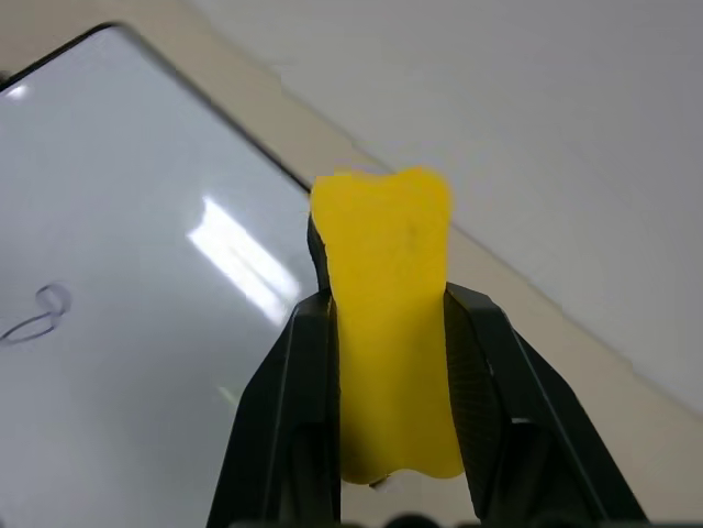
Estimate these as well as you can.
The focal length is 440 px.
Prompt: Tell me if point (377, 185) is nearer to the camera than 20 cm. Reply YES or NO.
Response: YES

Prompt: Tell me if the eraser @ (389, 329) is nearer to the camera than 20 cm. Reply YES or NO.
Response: YES

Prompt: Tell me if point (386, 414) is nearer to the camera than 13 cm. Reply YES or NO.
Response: YES

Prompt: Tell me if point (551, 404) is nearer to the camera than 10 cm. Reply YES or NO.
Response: YES

